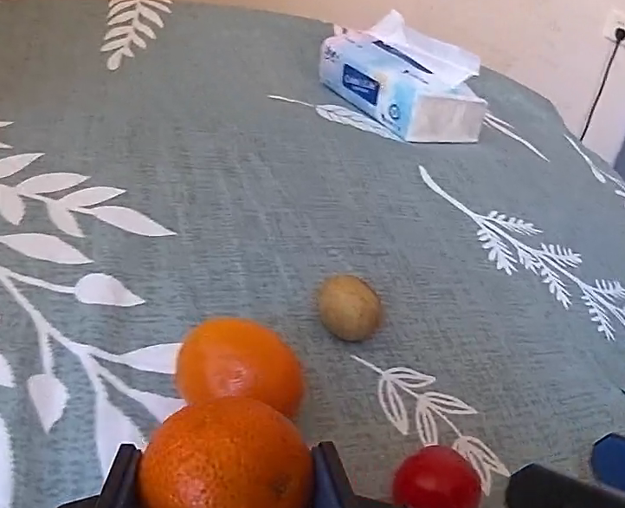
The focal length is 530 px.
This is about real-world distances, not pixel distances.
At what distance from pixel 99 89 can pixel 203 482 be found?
0.334 metres

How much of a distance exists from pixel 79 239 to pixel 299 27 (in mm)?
406

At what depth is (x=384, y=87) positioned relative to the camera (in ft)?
1.319

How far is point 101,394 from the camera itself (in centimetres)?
16.2

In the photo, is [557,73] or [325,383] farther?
[557,73]

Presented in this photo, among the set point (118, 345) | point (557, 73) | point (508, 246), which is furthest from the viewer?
point (557, 73)

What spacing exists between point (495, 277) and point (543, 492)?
174mm

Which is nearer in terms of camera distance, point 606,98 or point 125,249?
point 125,249

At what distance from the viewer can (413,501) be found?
14.7 centimetres

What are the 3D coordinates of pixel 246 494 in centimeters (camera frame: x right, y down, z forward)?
(-1.2, 4.5, 9.3)

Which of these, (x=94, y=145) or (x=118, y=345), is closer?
(x=118, y=345)

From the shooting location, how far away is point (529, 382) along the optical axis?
22.6 centimetres

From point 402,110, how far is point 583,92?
1286 millimetres

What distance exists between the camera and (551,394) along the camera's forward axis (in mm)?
223

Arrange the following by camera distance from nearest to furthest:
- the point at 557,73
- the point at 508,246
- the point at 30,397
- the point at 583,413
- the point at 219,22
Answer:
the point at 30,397 → the point at 583,413 → the point at 508,246 → the point at 219,22 → the point at 557,73

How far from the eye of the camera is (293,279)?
239mm

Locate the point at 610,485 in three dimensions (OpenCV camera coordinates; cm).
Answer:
(11.3, 7.8, 16.0)

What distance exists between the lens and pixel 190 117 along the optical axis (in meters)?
0.342

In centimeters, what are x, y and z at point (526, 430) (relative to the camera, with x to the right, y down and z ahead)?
(9.2, 7.0, 20.2)

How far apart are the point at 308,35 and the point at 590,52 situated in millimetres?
1174

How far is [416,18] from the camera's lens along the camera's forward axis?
3.848 ft

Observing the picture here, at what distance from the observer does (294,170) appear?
0.320 metres

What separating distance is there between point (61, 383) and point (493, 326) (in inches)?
7.74
